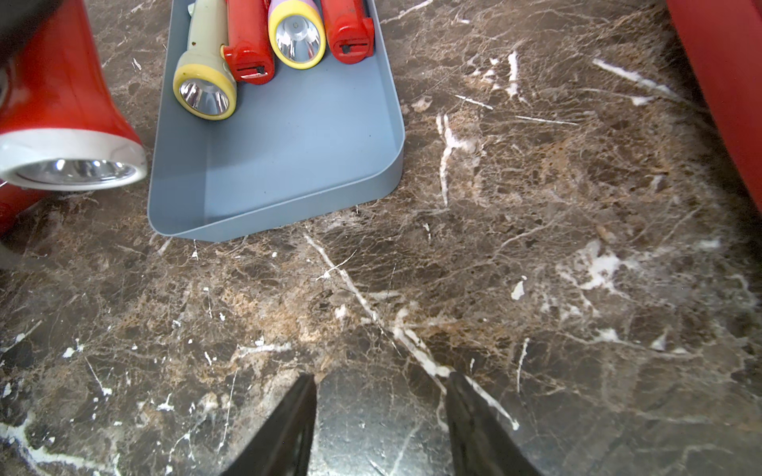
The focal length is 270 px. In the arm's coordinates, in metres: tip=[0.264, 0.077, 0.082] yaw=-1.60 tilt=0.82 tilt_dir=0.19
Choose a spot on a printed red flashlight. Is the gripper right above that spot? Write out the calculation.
Printed red flashlight: at (350, 32)
Spot straight below the gripper: (407, 366)
Offset right in the picture ≈ -0.034 m
Offset up in the picture ≈ 0.225 m
Picture right, in the arm's axes = (cos(yaw), sin(yaw)) = (cos(-1.60), sin(-1.60)) = (-0.029, -1.000)
Picture up, in the arm's axes = (-sin(yaw), cos(yaw)) = (1.000, -0.029)
Move = offset right × picture right + offset up × picture up = -0.034 × (-0.029, -1.000) + 0.225 × (1.000, -0.029) = (0.226, 0.027) m
New position = tip + move = (0.264, 0.077) + (0.226, 0.027) = (0.490, 0.104) m
Length of the move = √(0.226² + 0.027²) = 0.228 m
Lined up (within 0.02 m)? 0.228 ≥ 0.02, so no
